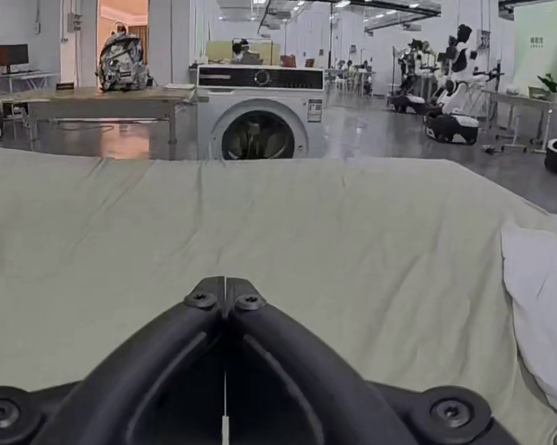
> Where along the depth axis is the spot at (415, 240), counting from the camera? Roughly is fine. Use a full sentence.
The distance between the lens and the spot at (415, 240) is 575 millimeters.
> In terms of distance to the camera, which is greater: the spot at (258, 267) or the spot at (49, 69)? Use a full sentence.
Of the spot at (258, 267) and the spot at (49, 69), the one farther from the camera is the spot at (49, 69).
> what is distance of the spot at (59, 309) to the camera
Roughly is fine. Use a full sentence.
The z-distance from the camera to the spot at (59, 309) is 350 millimeters.
